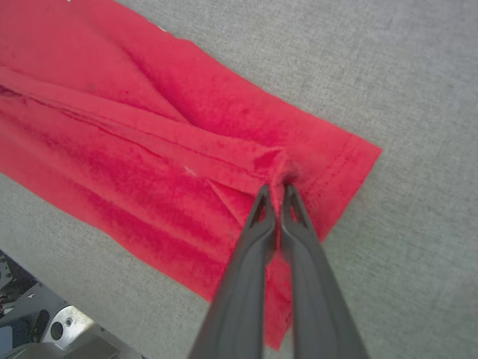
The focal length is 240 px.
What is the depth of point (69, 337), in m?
0.372
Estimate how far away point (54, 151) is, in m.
0.157
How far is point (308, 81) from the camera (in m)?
0.144
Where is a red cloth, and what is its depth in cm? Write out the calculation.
Position in the image: (107, 115)
Endpoints: (87, 222), (189, 41)
Size in pixels = sqrt((189 - 87)^2 + (222 - 41)^2) = 208 px
Actual size: about 13.5 cm
Distance = focal length * actual size / size in pixels = 240 * 13.5 / 208 = 15.6 cm
